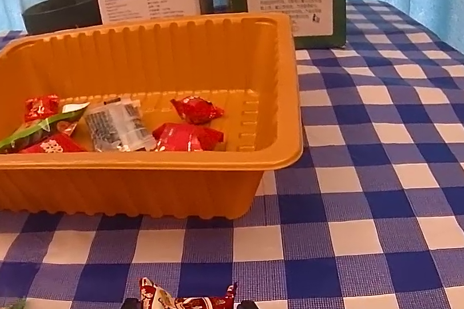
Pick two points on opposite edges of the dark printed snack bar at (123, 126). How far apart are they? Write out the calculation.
Actual size: about 3.9 cm
Opposite edges: (91, 136), (142, 122)
Size in pixels = sqrt((142 - 91)^2 + (136 - 122)^2) = 53 px
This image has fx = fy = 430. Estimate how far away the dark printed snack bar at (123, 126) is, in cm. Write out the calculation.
Depth = focal length * actual size / size in pixels = 430 * 3.9 / 53 = 31.6 cm
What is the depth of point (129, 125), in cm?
30.1
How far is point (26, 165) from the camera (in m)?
0.215
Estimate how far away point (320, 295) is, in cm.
20.2
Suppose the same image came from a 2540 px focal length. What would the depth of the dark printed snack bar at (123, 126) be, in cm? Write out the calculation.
Depth = focal length * actual size / size in pixels = 2540 * 3.9 / 53 = 186.9 cm
